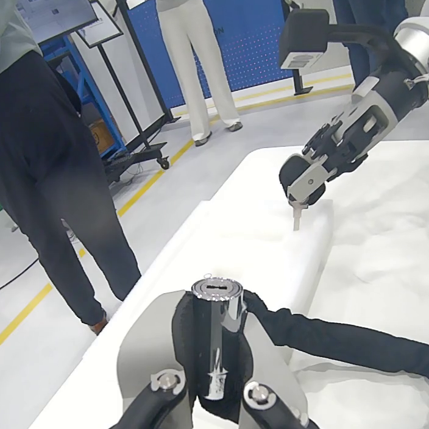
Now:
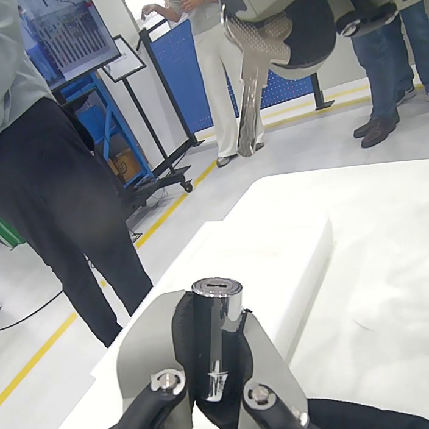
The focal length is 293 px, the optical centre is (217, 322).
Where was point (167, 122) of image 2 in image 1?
[143, 95]
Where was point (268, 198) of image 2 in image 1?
[266, 170]
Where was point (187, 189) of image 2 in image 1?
[164, 166]
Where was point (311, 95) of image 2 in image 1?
[289, 79]
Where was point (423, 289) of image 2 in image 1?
[417, 252]
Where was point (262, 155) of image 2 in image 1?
[240, 136]
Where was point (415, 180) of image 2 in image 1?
[405, 159]
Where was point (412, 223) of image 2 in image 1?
[404, 197]
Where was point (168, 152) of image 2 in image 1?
[143, 126]
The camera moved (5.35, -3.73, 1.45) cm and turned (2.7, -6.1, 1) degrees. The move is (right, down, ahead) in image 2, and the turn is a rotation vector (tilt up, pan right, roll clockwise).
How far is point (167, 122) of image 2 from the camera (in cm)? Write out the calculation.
Same point in image 1: (143, 95)
Lens distortion: too large to triangulate
Estimated depth ≈ 320.1 cm
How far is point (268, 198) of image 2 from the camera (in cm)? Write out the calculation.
Same point in image 1: (266, 170)
Lens distortion: small
With the camera's turn undone = (266, 170) rotated by (-2.7, 6.1, -1) degrees = (295, 183)
Disparity in x = 295 − 268 = 27 px
Pixels from centre = 295 − 217 = 78 px
Depth = (focal length × move right − pixels from centre × move ahead) / disparity = (293 × 5.35 − 78 × 1.45) / 27 = (1567.55 − 113.1) / 27 = 1454.45 / 27 = 53.9 cm
